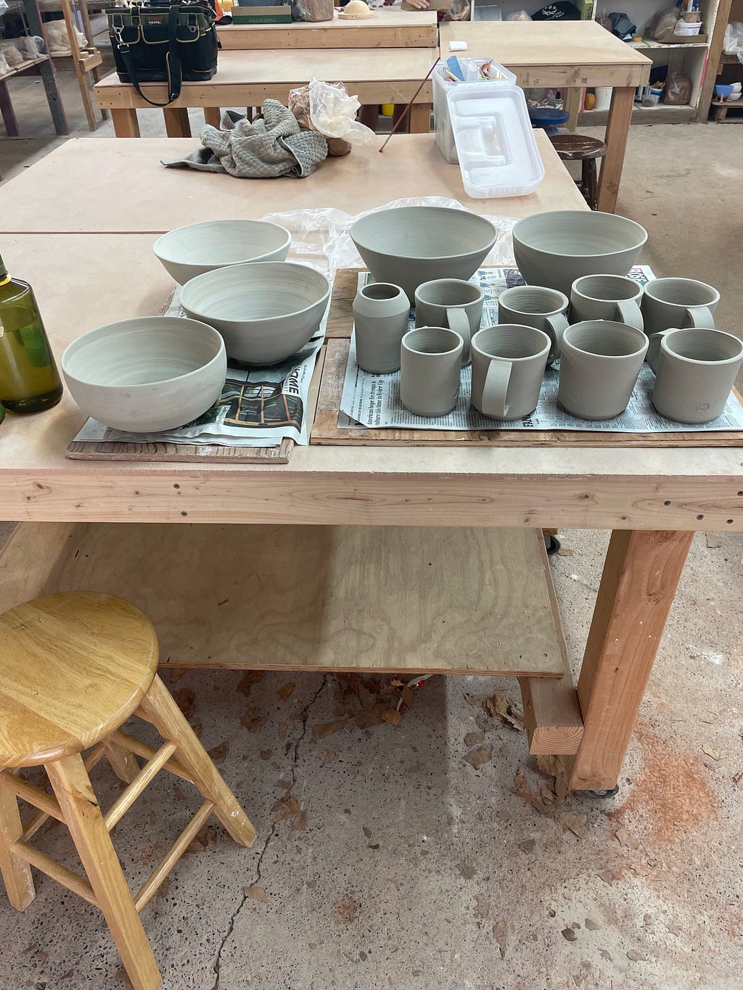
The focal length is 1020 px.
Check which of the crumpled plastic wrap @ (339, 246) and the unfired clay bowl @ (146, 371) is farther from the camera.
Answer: The crumpled plastic wrap
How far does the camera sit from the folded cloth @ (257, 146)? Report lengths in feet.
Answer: Roughly 6.8 ft
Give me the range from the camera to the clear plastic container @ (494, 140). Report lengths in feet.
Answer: Roughly 6.7 ft
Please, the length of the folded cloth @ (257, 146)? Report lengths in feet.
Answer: Roughly 1.1 ft
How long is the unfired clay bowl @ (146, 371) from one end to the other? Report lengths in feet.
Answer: Roughly 0.6 ft
